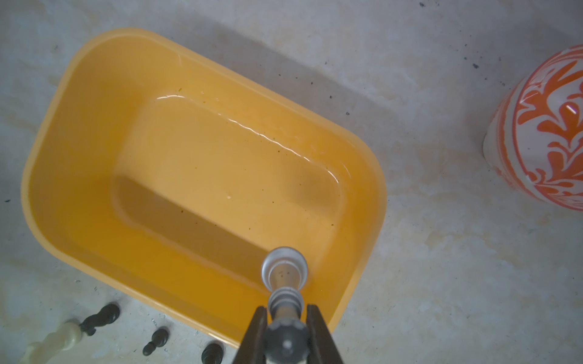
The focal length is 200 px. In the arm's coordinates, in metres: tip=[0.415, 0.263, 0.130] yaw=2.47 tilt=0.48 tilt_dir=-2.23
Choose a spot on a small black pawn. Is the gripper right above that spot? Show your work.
Small black pawn: pixel (161, 335)
Going straight down, the gripper lands at: (289, 306)
Offset right in the picture ≈ -0.131 m
Offset up in the picture ≈ -0.085 m
Picture right, in the arm's axes = (cos(yaw), sin(yaw)) = (cos(2.47), sin(2.47)) = (-0.783, 0.622)
Picture up, in the arm's axes = (-sin(yaw), cos(yaw)) = (-0.622, -0.783)
Move = offset right × picture right + offset up × picture up = -0.131 × (-0.783, 0.622) + (-0.085) × (-0.622, -0.783) = (0.155, -0.015) m
New position = tip + move = (0.415, 0.263) + (0.155, -0.015) = (0.570, 0.248) m
Distance to move = √(0.155² + (-0.015)²) = 0.156 m
Lined up (within 0.02 m)? 0.156 ≥ 0.02, so no
